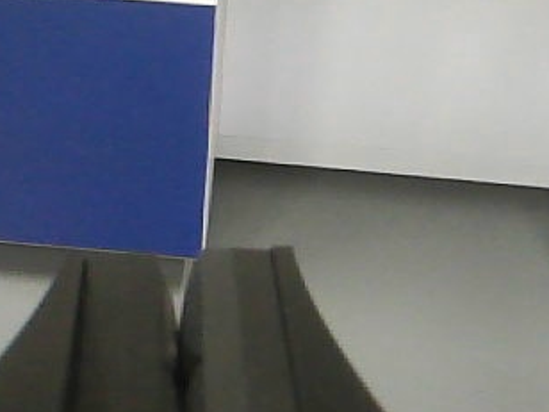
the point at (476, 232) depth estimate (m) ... 1.51
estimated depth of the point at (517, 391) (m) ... 1.26
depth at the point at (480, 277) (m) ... 1.43
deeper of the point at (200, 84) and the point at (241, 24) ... point at (241, 24)
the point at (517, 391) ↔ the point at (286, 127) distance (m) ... 0.58
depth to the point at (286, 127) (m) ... 1.57
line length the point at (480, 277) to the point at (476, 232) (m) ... 0.11
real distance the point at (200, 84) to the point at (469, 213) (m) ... 0.62
